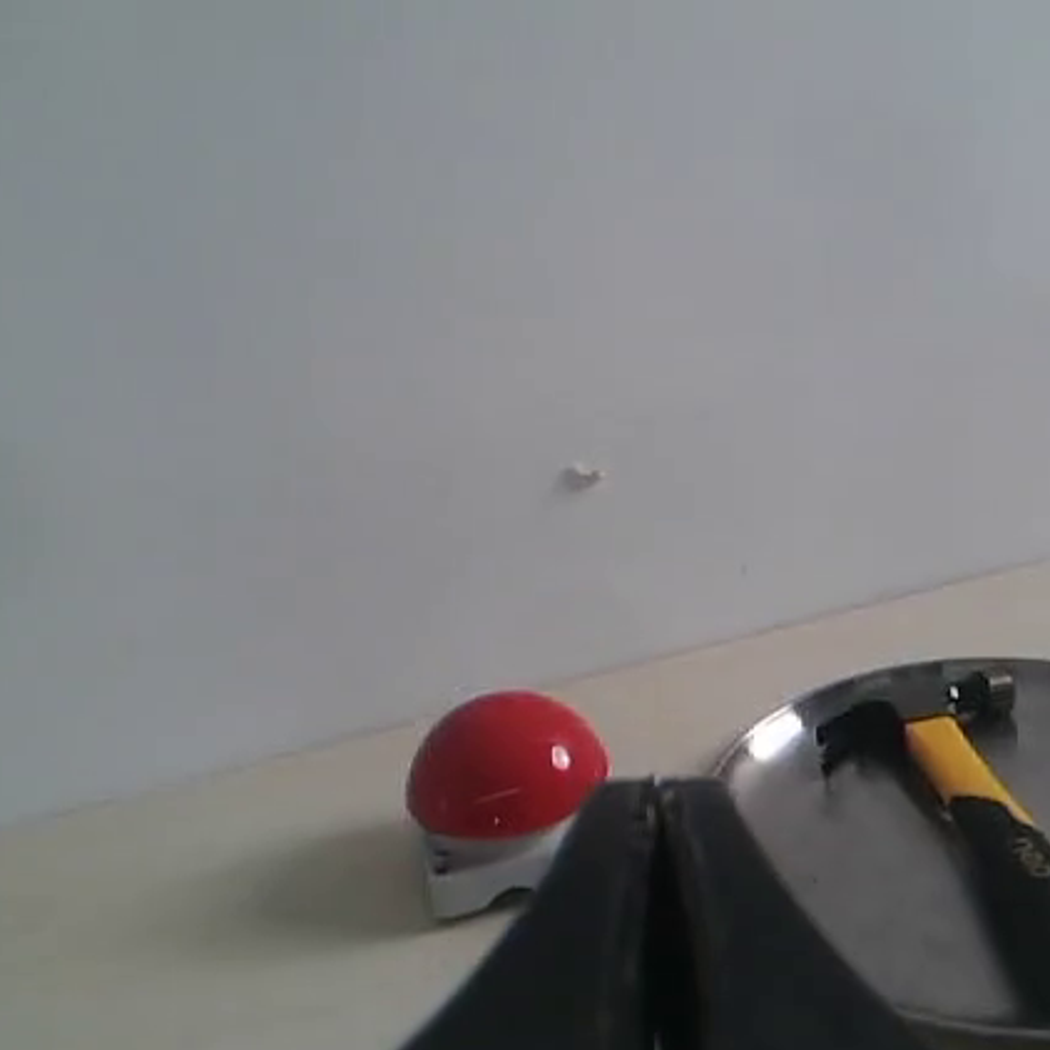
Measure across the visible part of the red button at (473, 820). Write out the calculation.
Physical size ≈ 10.1 cm
Edges: (428, 890), (554, 699)
Apparent size = √((554 − 428)² + (890 − 699)²) = 229 px
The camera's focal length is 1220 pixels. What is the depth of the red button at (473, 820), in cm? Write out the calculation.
Depth = focal length × physical size / apparent size = 1220 × 10.1 / 229 = 53.8 cm
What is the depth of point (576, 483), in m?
0.72
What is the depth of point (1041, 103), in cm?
70.7
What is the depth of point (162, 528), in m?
0.67
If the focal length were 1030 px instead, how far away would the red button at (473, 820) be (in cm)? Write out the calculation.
Depth = focal length × physical size / apparent size = 1030 × 10.1 / 229 = 45.4 cm
